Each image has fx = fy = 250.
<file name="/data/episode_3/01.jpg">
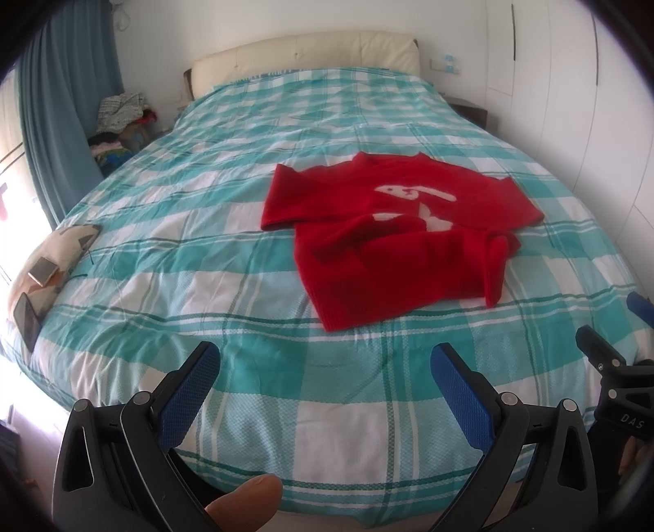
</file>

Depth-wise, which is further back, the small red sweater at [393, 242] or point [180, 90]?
point [180, 90]
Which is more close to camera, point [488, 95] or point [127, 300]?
point [127, 300]
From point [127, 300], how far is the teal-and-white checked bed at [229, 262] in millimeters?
188
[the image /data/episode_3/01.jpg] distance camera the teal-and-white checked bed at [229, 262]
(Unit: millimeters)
350
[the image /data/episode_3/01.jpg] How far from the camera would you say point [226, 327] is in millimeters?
267
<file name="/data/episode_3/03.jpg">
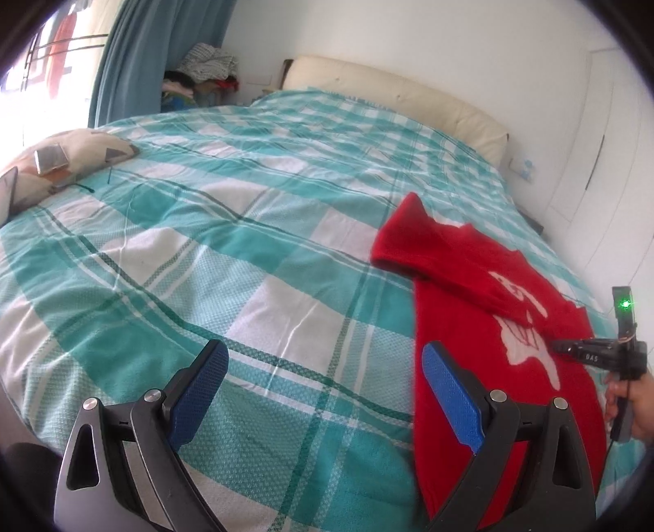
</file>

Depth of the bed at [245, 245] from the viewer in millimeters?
247
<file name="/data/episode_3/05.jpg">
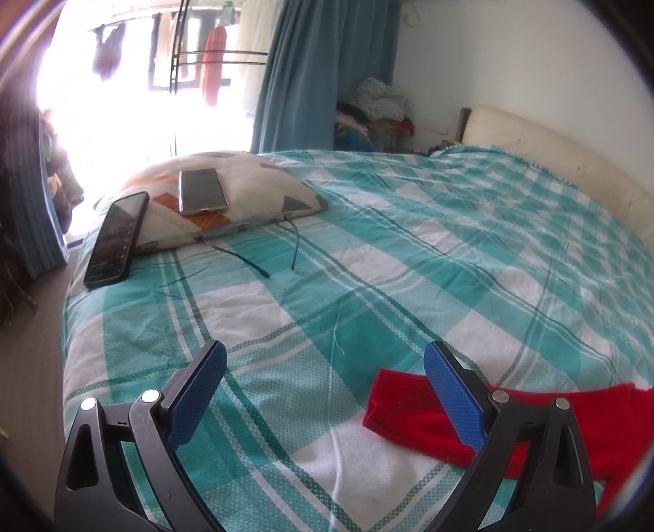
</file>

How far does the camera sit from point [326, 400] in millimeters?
169
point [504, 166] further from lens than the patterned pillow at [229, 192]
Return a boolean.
true
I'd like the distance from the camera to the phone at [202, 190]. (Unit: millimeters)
370
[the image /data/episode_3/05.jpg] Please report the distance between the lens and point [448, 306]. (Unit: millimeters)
256
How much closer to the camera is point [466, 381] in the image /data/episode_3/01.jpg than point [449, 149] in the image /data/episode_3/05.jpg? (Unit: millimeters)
1259
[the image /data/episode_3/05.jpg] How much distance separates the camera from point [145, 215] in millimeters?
287
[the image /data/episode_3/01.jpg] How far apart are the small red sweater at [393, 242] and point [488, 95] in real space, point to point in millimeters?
2133
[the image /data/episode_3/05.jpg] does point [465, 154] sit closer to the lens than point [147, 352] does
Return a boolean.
false
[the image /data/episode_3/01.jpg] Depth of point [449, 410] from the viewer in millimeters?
183
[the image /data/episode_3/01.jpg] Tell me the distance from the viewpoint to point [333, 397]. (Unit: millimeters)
202
